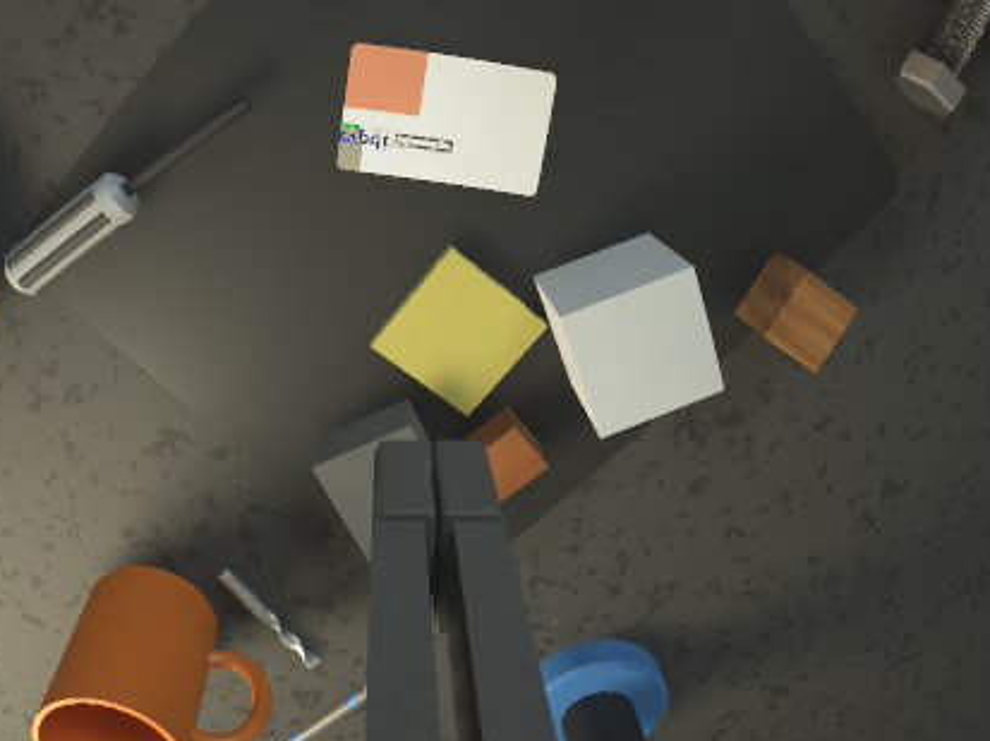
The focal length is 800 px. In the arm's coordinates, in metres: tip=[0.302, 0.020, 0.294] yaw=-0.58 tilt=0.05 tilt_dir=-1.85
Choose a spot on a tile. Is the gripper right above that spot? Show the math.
Tile: pixel (459, 332)
Where the gripper would land: (397, 217)
Offset right in the picture ~ 0.028 m
Offset up in the picture ~ -0.050 m
Picture right, in the arm's axes = (cos(yaw), sin(yaw)) = (cos(-0.58), sin(-0.58)) = (0.836, -0.548)
Picture up, in the arm's axes = (-sin(yaw), cos(yaw)) = (0.548, 0.836)
Move = offset right * picture right + offset up * picture up = 0.028 * (0.836, -0.548) + (-0.050) * (0.548, 0.836) = (-0.004, -0.057) m
Goal = tip + move = (0.302, 0.020) + (-0.004, -0.057) = (0.298, -0.037) m
Distance to move = sqrt((-0.004)**2 + (-0.057)**2) = 0.057 m
Lined up (within 0.02 m)? 0.057 >= 0.02, so no
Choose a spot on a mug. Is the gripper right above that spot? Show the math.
Mug: pixel (145, 675)
Where the gripper would land: (397, 217)
Offset right in the picture ~ -0.116 m
Offset up in the picture ~ -0.193 m
Picture right, in the arm's axes = (cos(yaw), sin(yaw)) = (cos(-0.58), sin(-0.58)) = (0.836, -0.548)
Picture up, in the arm's axes = (-sin(yaw), cos(yaw)) = (0.548, 0.836)
Move = offset right * picture right + offset up * picture up = -0.116 * (0.836, -0.548) + (-0.193) * (0.548, 0.836) = (-0.203, -0.098) m
Goal = tip + move = (0.302, 0.020) + (-0.203, -0.098) = (0.099, -0.078) m
Distance to move = sqrt((-0.203)**2 + (-0.098)**2) = 0.225 m
Lined up (within 0.02 m)? 0.225 >= 0.02, so no
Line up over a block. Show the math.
Block: pixel (631, 332)
Where the gripper would land: (397, 217)
Offset right in the picture ~ 0.090 m
Offset up in the picture ~ -0.030 m
Picture right, in the arm's axes = (cos(yaw), sin(yaw)) = (cos(-0.58), sin(-0.58)) = (0.836, -0.548)
Picture up, in the arm's axes = (-sin(yaw), cos(yaw)) = (0.548, 0.836)
Move = offset right * picture right + offset up * picture up = 0.090 * (0.836, -0.548) + (-0.030) * (0.548, 0.836) = (0.059, -0.074) m
Goal = tip + move = (0.302, 0.020) + (0.059, -0.074) = (0.361, -0.054) m
Distance to move = sqrt(0.059**2 + (-0.074)**2) = 0.095 m
Lined up before the move (within 0.02 m)? 0.095 >= 0.02, so no
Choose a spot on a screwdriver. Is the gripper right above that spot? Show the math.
Screwdriver: pixel (97, 214)
Where the gripper would land: (397, 217)
Offset right in the picture ~ -0.125 m
Offset up in the picture ~ 0.008 m
Picture right, in the arm's axes = (cos(yaw), sin(yaw)) = (cos(-0.58), sin(-0.58)) = (0.836, -0.548)
Picture up, in the arm's axes = (-sin(yaw), cos(yaw)) = (0.548, 0.836)
Move = offset right * picture right + offset up * picture up = -0.125 * (0.836, -0.548) + 0.008 * (0.548, 0.836) = (-0.100, 0.075) m
Goal = tip + move = (0.302, 0.020) + (-0.100, 0.075) = (0.202, 0.095) m
Distance to move = sqrt((-0.100)**2 + 0.075**2) = 0.125 m
Lined up (within 0.02 m)? 0.125 >= 0.02, so no
